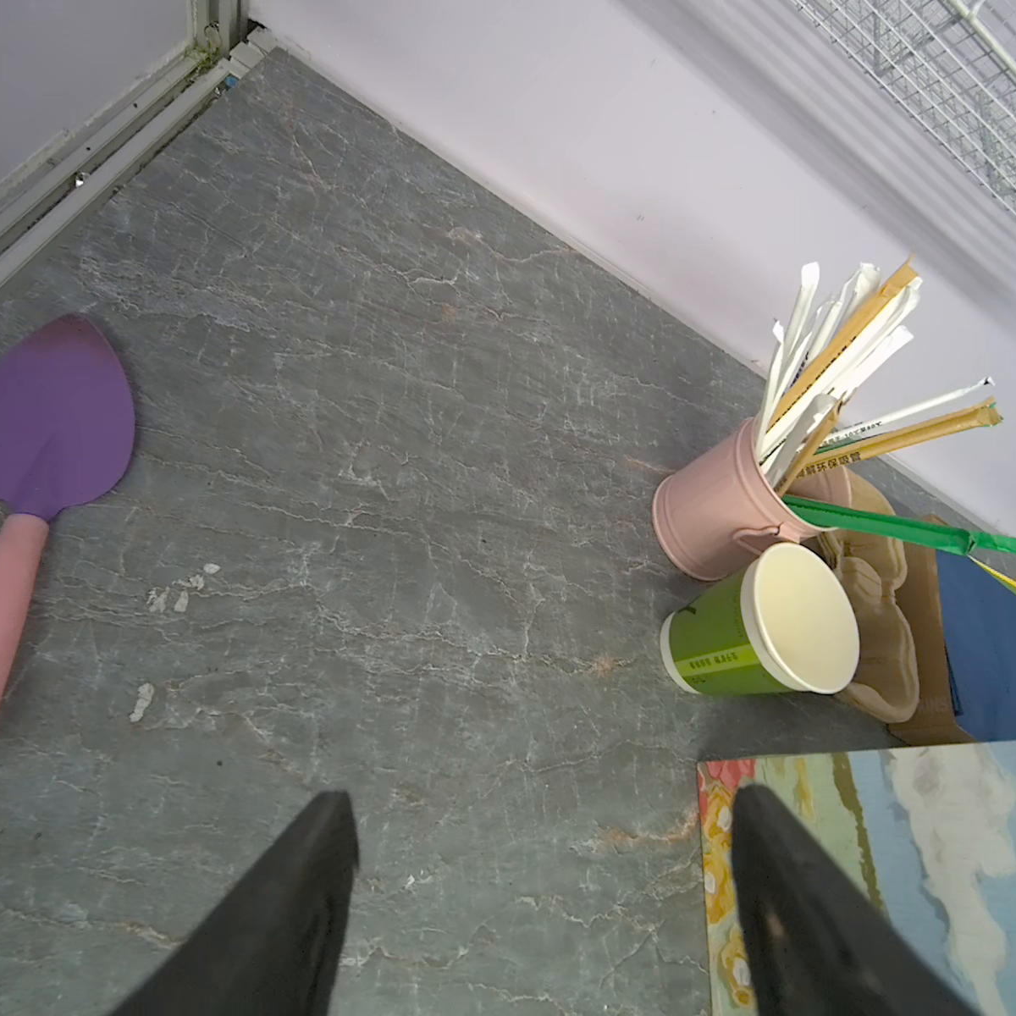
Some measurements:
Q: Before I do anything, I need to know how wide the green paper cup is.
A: Roughly 8.0 cm
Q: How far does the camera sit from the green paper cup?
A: Roughly 33.7 cm
